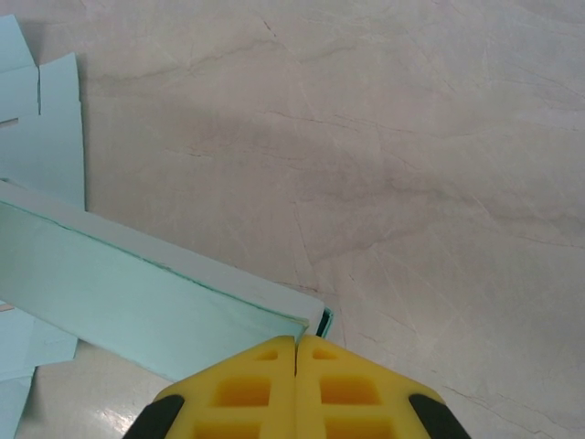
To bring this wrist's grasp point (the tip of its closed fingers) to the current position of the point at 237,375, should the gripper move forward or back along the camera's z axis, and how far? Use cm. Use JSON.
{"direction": "back", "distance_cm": 2.2}

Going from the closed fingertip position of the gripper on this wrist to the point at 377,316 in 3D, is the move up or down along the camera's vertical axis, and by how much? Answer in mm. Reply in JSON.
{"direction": "down", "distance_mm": 22}

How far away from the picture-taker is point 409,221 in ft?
0.732

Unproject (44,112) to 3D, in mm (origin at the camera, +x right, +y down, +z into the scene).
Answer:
(-193, -86, 281)

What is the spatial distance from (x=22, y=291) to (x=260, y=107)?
0.603ft

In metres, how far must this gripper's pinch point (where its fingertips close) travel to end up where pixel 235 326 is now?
0.022

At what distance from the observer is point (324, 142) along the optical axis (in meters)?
0.244

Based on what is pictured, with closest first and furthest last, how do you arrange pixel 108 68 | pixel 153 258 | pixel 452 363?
pixel 153 258
pixel 452 363
pixel 108 68

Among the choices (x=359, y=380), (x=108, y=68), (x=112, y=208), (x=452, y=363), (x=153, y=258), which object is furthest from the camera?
(x=108, y=68)

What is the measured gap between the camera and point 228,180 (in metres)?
0.247

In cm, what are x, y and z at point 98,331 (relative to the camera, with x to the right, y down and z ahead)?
(-6.5, 3.8, 12.2)

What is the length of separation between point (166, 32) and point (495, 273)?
294mm

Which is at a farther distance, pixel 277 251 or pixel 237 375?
pixel 277 251

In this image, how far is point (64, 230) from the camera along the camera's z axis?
0.124m

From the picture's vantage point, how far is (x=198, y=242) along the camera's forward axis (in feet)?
0.783

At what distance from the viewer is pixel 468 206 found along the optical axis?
0.220m

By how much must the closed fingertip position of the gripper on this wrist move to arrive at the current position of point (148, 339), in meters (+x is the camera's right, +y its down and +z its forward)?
(-0.047, 0.004, 0.023)

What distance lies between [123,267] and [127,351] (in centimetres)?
2.8

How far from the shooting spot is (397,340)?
0.208 m

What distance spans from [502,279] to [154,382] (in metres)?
0.218

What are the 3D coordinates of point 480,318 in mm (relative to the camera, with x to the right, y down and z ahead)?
(110, 56, 204)

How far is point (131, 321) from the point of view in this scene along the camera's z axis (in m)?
0.118

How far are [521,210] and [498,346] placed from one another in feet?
0.267

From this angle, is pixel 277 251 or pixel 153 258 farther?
pixel 277 251

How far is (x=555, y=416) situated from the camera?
188 millimetres

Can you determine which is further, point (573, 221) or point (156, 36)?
point (156, 36)

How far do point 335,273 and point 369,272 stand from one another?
0.021 metres
